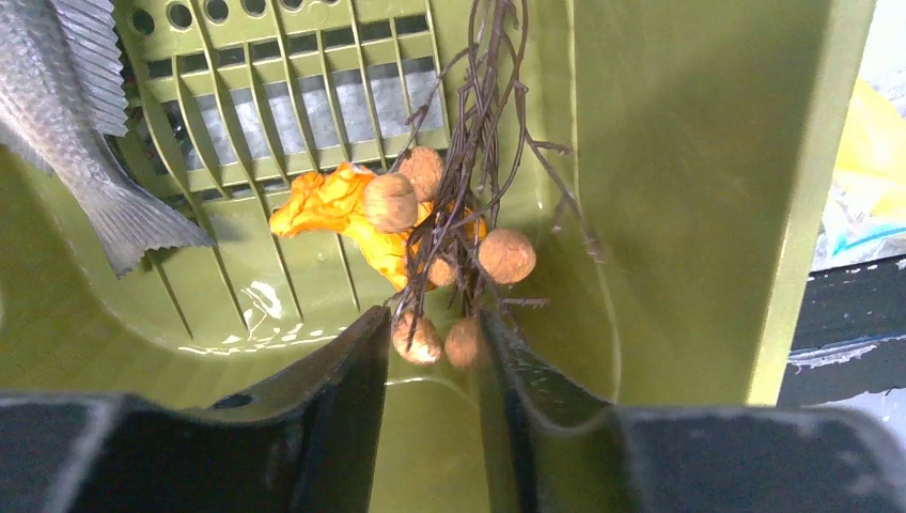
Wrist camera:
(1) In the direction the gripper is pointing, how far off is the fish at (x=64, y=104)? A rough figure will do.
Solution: 7 centimeters
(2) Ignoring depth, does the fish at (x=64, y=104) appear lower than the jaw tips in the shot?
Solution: no
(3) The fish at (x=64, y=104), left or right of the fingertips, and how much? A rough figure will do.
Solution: left: 14 centimeters
